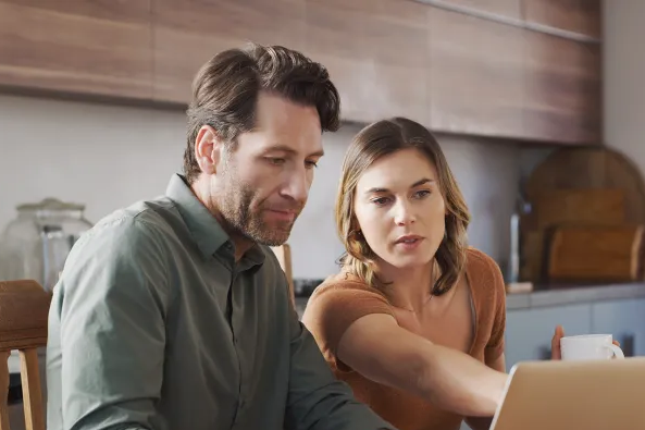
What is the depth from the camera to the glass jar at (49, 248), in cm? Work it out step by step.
Opposite edges: (49, 197), (48, 290)
Actual span across the line of sight ≈ 23.6 cm
Span in pixels = √((49 - 48)² + (290 - 197)²) = 93 px
Focal length ≈ 1920 px
Distance = focal length · actual span / span in pixels = 1920 · 23.6 / 93 = 487.2 cm
